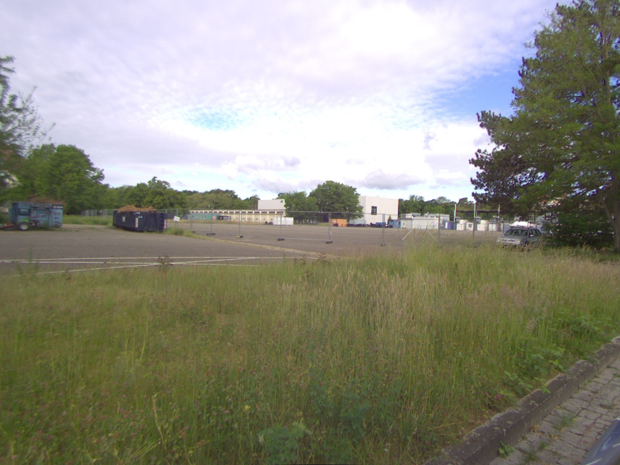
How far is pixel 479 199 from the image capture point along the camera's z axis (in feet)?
97.8

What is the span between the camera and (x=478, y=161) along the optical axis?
94.5 feet

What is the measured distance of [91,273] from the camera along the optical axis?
7103 millimetres

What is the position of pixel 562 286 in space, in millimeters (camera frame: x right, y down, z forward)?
(4186, 855, 6298)

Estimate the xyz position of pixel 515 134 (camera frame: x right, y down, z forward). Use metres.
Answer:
(12.61, -5.81, 23.27)

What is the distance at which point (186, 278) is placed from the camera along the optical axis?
6.00 meters

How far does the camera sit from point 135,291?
5410 millimetres

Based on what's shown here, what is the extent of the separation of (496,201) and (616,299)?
22.8 m

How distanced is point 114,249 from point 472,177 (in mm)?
27056

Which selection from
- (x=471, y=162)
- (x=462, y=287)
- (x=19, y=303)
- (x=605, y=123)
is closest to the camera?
(x=19, y=303)

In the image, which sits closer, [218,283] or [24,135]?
[218,283]

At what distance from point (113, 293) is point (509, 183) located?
28.3m

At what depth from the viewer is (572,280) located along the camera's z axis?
6355 mm

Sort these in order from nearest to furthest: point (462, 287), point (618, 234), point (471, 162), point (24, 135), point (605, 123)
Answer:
point (462, 287)
point (605, 123)
point (618, 234)
point (24, 135)
point (471, 162)

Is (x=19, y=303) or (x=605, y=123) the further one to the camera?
(x=605, y=123)

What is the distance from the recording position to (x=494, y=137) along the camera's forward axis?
24.2 meters

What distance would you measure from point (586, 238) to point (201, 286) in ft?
74.5

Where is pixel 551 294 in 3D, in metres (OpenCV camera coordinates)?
(3.79, 0.94, 5.95)

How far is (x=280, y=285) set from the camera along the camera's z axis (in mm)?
6395

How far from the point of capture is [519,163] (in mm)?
27082

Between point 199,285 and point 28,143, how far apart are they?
81.7 ft

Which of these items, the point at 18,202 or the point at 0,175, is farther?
the point at 18,202

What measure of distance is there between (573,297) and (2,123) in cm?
2771
